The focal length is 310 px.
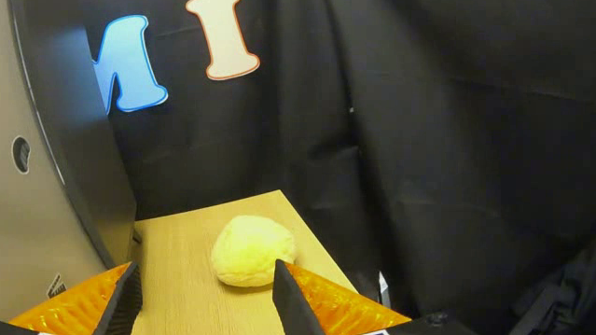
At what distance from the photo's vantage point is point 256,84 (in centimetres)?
81.9

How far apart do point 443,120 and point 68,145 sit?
73.4cm

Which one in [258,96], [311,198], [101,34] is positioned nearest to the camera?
[101,34]

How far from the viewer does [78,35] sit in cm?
40.6

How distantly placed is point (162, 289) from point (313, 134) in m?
0.617

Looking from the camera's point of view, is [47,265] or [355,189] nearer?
[47,265]

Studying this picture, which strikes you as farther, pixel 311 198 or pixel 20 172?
pixel 311 198

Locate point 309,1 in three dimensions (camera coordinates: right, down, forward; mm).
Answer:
(67, -522, 730)

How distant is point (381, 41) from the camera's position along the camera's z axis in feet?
2.154

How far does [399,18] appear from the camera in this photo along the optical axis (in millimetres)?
604

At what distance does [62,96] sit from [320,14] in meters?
0.688

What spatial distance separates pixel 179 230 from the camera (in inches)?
28.98

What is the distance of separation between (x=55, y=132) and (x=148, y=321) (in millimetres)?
424

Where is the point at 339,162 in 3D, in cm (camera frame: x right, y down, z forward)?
(12.9, -1.4, 90.2)

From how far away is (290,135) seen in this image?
2.921ft

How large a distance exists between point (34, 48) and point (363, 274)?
1.140 m

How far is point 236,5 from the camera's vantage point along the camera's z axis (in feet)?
2.358

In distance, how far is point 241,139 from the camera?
854 mm

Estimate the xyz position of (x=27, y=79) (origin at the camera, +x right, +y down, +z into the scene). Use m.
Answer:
(-0.304, -0.115, 0.223)

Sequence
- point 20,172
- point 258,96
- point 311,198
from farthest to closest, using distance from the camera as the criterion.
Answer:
point 311,198
point 258,96
point 20,172

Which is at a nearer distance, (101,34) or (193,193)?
(101,34)

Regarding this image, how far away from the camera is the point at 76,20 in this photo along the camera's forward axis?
1.313ft

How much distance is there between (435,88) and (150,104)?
2.376ft
